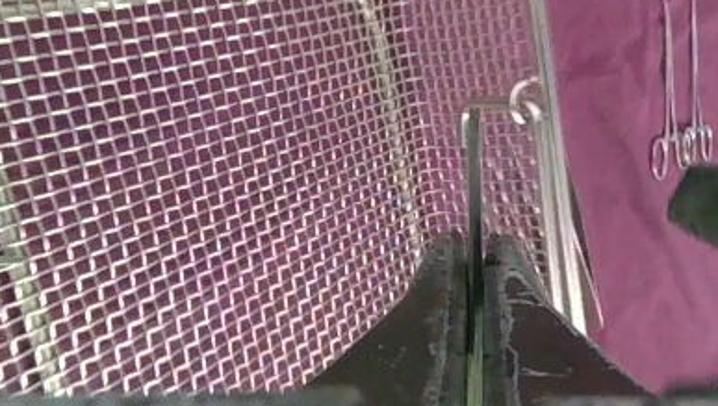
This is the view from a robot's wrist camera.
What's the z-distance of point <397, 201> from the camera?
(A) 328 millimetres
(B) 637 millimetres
A
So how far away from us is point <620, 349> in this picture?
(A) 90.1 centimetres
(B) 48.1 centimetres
B
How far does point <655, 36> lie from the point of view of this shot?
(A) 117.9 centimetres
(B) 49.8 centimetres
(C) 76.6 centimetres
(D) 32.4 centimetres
B
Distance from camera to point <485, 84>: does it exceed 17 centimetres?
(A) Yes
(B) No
A
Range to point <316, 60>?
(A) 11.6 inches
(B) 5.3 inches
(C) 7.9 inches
A
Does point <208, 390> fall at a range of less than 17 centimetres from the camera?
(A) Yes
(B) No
B
